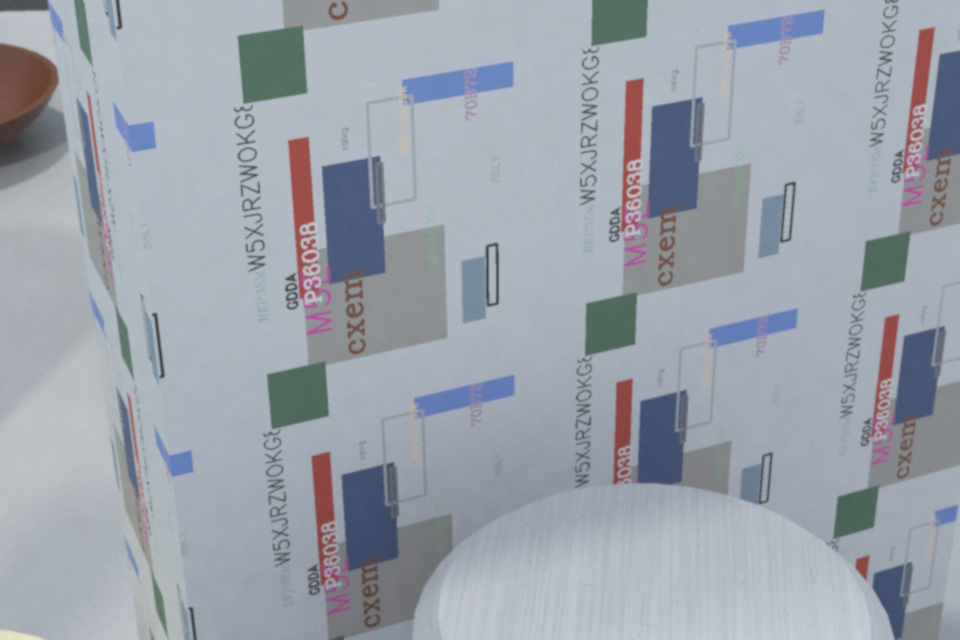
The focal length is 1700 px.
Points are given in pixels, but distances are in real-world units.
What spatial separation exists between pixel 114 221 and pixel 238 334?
0.101 ft

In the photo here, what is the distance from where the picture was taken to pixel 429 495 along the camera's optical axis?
12.34 inches

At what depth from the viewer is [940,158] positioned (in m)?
0.33

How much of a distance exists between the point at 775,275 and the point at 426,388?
0.07m

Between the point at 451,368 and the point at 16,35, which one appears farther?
the point at 16,35

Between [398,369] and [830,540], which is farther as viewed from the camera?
[830,540]

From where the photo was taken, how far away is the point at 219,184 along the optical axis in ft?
0.88

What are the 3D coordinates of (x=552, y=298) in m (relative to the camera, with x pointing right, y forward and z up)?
(0.013, 0.304, 0.004)

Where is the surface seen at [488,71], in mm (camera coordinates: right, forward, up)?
(1, 278, 41)

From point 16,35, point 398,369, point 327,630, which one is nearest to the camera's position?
point 398,369

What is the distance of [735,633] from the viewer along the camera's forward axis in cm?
25.5

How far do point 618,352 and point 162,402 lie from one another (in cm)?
8.6

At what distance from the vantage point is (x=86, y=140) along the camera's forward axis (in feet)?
0.99

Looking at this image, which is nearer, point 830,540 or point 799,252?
point 799,252

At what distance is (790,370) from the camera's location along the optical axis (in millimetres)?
336

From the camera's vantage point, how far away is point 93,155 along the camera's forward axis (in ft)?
0.97

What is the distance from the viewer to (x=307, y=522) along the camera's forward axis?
12.01 inches

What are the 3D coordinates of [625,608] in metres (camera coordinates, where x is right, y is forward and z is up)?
(0.022, 0.261, -0.044)

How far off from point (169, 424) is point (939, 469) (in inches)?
6.79

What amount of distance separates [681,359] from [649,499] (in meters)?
0.04

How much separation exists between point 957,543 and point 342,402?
22.4 cm

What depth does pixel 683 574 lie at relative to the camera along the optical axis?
10.54 inches

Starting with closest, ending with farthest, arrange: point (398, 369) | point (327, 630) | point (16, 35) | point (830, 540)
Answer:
point (398, 369)
point (327, 630)
point (830, 540)
point (16, 35)
